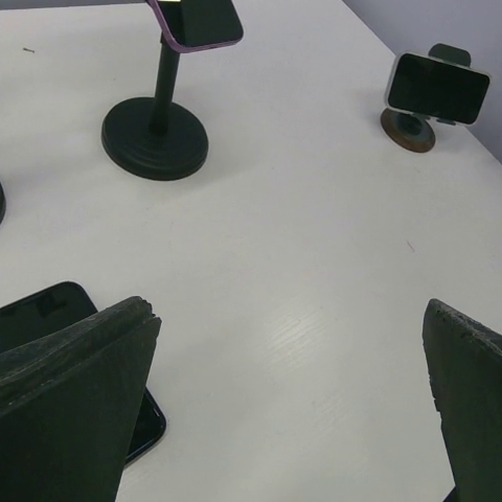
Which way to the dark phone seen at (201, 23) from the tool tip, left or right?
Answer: left
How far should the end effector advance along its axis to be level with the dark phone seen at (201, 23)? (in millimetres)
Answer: 263
